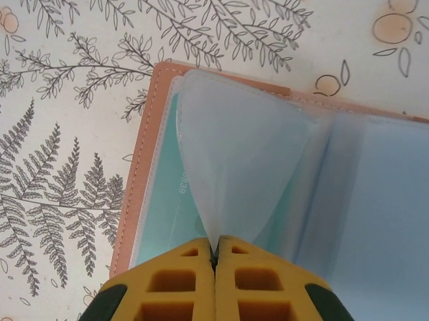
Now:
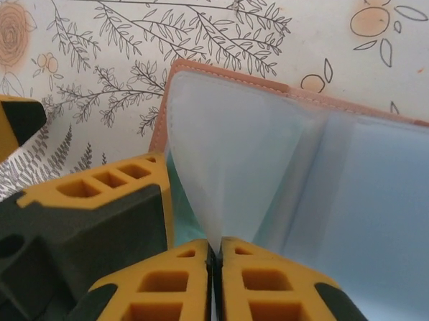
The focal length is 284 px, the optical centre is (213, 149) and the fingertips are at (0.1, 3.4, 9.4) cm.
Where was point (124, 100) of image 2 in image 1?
[107, 78]
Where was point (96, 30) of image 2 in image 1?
out of view
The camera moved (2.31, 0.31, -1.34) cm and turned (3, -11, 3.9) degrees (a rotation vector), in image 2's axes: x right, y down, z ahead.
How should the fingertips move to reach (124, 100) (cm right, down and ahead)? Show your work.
Same point in image 1: (107, 78)
Lens distortion: small
Corrected for the turn = (107, 78) rotated by (-3, 11, -3.9) degrees = (163, 102)
Disparity in x = 163 - 124 = 39 px
Pixels from centre = 163 - 213 = -50 px
Depth = (focal length · move right - pixels from centre · move ahead) / disparity = (284 · 2.31 - (-50) · (-1.34)) / 39 = (656.04 - 67) / 39 = 589.04 / 39 = 15.1 cm
Right of the camera = (x - centre x) · depth / focal length = (124 - 213) · 15.1 / 284 = -4.7 cm
Down from the camera = (y - centre y) · depth / focal length = (100 - 149) · 15.1 / 284 = -2.6 cm
Offset = (right, down, depth) - fingertips = (-4.7, -2.6, 15.1) - (0.1, 3.4, 9.4) = (-4.8, -6.0, 5.7) cm
Between the fingers? no
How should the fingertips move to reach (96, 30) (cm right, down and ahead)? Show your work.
Same point in image 1: out of view, so can't triangulate
Depth by eye ≈ 15.7 cm
Right of the camera = (x - centre x) · depth / focal length = (96 - 213) · 15.7 / 284 = -6.5 cm
Down from the camera = (y - centre y) · depth / focal length = (30 - 149) · 15.7 / 284 = -6.6 cm
Offset = (right, down, depth) - fingertips = (-6.5, -6.6, 15.7) - (0.1, 3.4, 9.4) = (-6.6, -10.0, 6.3) cm
Between the fingers? no
